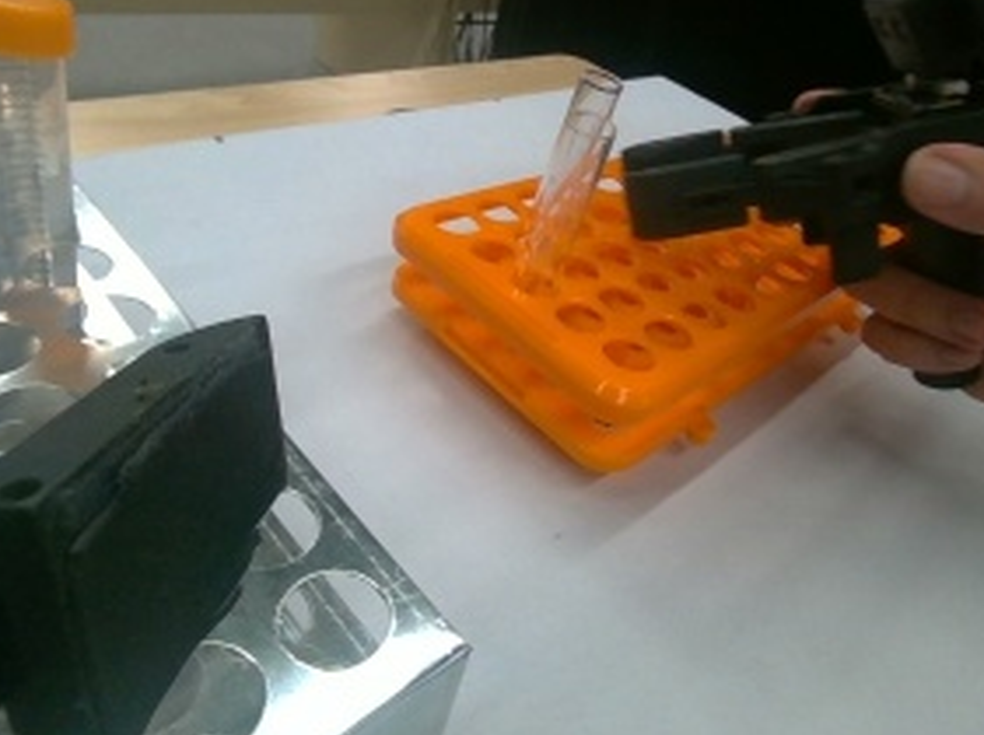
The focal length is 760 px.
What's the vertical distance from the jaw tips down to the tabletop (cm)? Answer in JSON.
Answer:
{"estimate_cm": 13.3}
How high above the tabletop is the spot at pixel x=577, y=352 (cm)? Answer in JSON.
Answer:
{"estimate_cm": 4.9}
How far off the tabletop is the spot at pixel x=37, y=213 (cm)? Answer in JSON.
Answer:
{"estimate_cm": 7.6}
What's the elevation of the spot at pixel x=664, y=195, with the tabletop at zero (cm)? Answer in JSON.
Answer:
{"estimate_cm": 9.3}
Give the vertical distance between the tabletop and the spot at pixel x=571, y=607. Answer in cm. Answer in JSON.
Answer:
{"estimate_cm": 0.0}
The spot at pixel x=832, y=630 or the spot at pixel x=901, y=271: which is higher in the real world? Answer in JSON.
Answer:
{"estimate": "spot at pixel x=901, y=271"}
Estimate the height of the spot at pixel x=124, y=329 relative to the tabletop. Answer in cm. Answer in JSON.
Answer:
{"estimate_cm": 7.3}
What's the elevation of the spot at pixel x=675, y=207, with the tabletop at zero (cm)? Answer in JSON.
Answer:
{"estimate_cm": 9.0}
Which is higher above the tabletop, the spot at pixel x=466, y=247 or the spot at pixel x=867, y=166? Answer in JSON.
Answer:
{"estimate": "spot at pixel x=867, y=166"}
